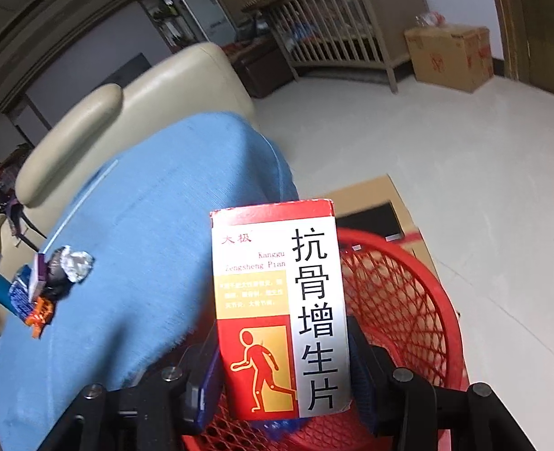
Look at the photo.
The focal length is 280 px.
<question>Work out how far the red-and-white medicine box at (x=279, y=312) is from the camera's viewpoint. Report lengths in inches.</question>
<answer>3.7 inches</answer>
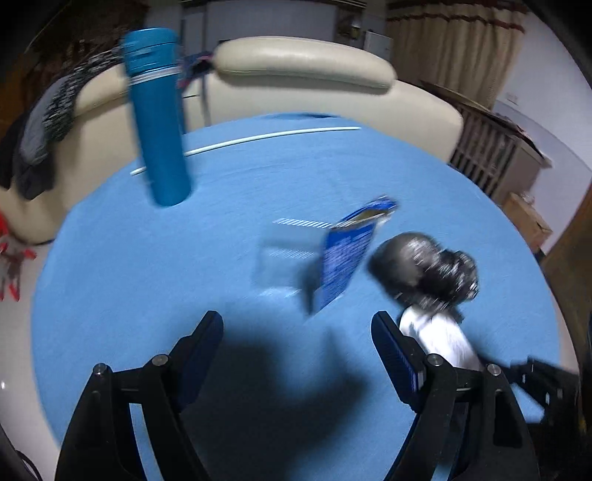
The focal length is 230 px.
<question>Work out how far the thin white rod at (x=259, y=137) is from the camera's viewpoint. Report lengths in inches.</question>
<answer>16.6 inches</answer>
